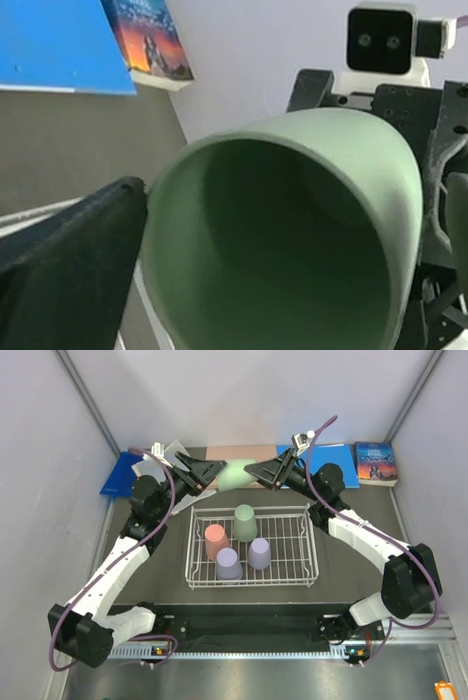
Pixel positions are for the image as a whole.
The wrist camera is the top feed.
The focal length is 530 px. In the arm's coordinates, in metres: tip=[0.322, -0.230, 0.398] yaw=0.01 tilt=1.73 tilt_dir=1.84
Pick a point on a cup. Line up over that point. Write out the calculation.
Cup: at (283, 254)
Going straight down, the gripper lands at: (292, 186)
Offset right in the picture: about 0.046 m
Offset up in the picture: about 0.029 m, ignoring height (the point only appears below the landing spot because of the viewpoint)
Picture right, in the arm's axes = (cos(yaw), sin(yaw)) = (cos(0.01), sin(0.01)) = (1.000, 0.010)
Picture up, in the arm's axes = (-sin(yaw), cos(yaw)) = (-0.010, 1.000)
Move = offset right * picture right + offset up * picture up = 0.046 * (1.000, 0.010) + 0.029 * (-0.010, 1.000) = (0.046, 0.029) m
New position = tip + move = (0.322, -0.230) + (0.046, 0.029) = (0.368, -0.201) m
Distance to move = sqrt(0.046^2 + 0.029^2) = 0.054 m
Lined up before the move (within 0.02 m)? 0.054 >= 0.02, so no
